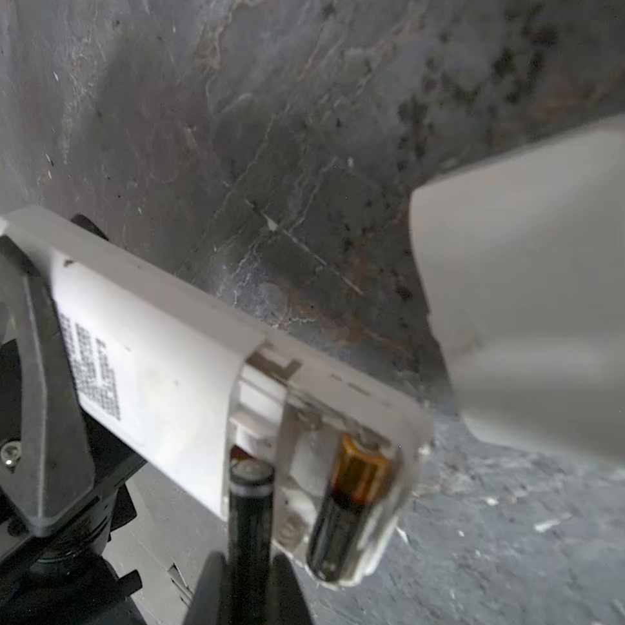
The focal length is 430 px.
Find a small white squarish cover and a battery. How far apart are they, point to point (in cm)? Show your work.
Small white squarish cover: at (556, 242), depth ≈ 6.7 cm
Battery: at (250, 489), depth ≈ 8.2 cm
Difference in the image plane ≈ 6.3 cm
Depth difference = 8.2 - 6.7 = 1.5 cm
Distance = sqrt(difference in the image plane^2 + depth difference^2) = sqrt(6.3^2 + 1.5^2) = 6.5 cm
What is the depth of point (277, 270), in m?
0.140
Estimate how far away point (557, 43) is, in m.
0.065
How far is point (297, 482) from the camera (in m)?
0.095
